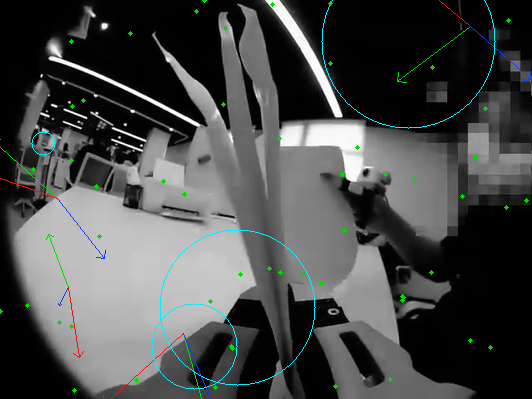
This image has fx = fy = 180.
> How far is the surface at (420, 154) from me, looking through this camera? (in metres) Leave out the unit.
2.00
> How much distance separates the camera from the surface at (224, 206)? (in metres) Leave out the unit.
1.44
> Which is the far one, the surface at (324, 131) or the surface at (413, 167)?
surface at (324, 131)
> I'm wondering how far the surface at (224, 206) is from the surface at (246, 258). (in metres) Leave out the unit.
1.09
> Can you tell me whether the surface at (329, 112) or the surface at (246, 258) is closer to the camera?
surface at (246, 258)
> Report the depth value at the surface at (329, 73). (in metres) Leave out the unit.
2.06
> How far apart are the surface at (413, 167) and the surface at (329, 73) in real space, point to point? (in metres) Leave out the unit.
1.89
